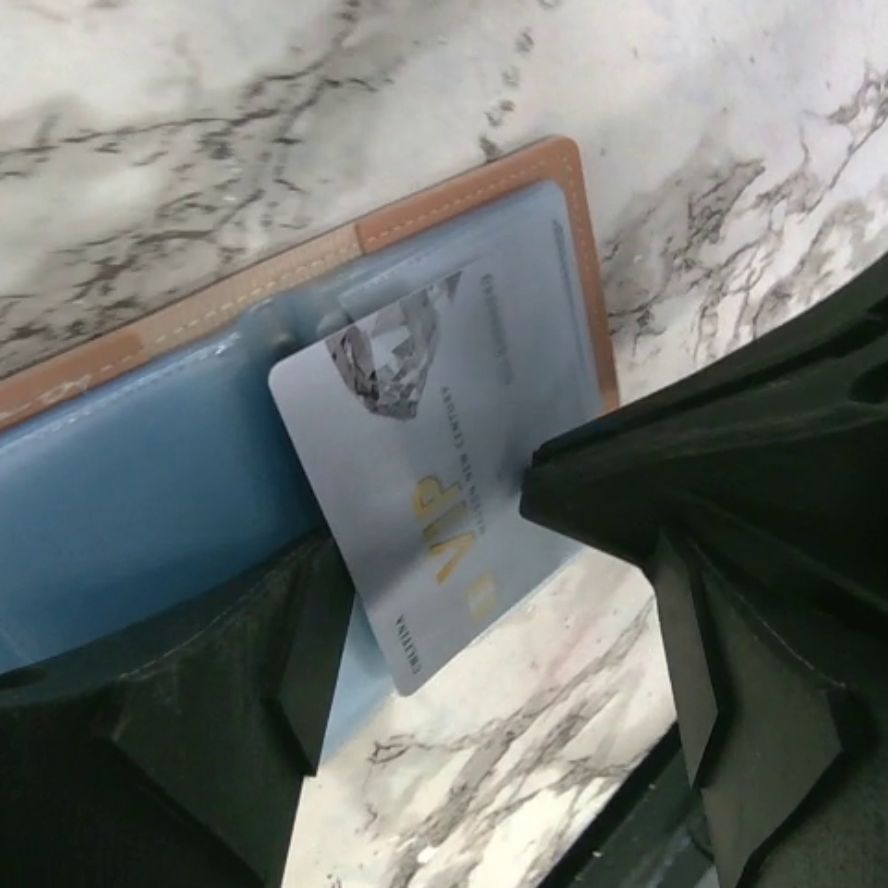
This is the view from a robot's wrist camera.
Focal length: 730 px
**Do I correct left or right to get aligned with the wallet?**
Left.

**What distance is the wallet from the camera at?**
11.7cm.

